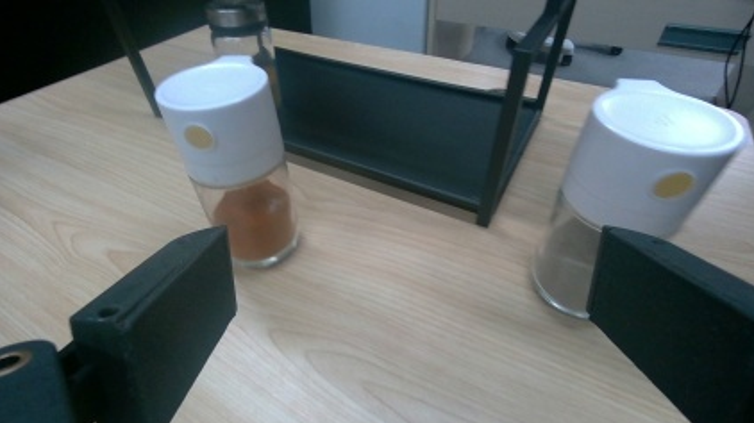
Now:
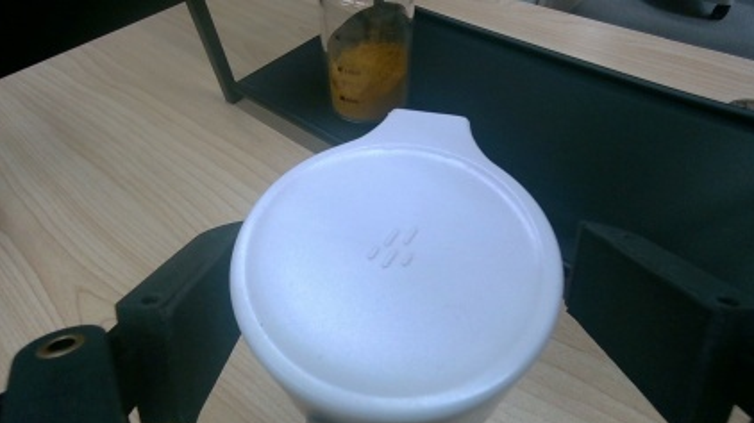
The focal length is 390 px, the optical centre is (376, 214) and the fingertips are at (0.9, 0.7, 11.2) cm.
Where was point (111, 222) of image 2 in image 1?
[73, 187]
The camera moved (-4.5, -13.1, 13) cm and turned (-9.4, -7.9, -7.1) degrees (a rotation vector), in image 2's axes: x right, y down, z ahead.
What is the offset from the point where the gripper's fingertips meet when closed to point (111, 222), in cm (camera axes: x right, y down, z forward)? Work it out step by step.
In image 1: (73, 187)
Lens distortion: small
Without the rotation = (73, 187) rotated by (9.4, 7.9, 7.1) degrees = (153, 95)
Disparity in y = 95 − 222 = -127 px
Pixels from centre = 95 − 214 = -119 px
Depth = (focal length × move down − pixels from centre × move ahead) / disparity = (390 × (-13.1) − (-119) × 13) / (-127) = (-5109 − (-1547)) / (-127) = -3562 / (-127) = 28.0 cm
Right of the camera ≈ -19.2 cm
Down from the camera ≈ 0.6 cm
From the fingertips = (right, down, depth) − fingertips = (-19.2, 0.6, 28.0) − (0.9, 0.7, 11.2) = (-20.1, -0.1, 16.8) cm
Between the fingers? no
